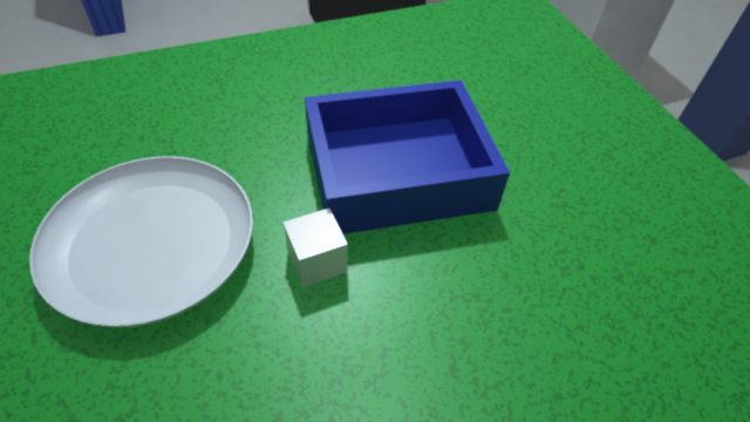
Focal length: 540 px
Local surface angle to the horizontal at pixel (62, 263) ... 21°
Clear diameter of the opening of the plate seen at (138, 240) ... 0.135 metres
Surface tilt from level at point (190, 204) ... 0°
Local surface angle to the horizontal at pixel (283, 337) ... 0°
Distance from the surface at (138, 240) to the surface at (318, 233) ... 0.126 metres
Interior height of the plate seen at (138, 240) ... 0.013 metres
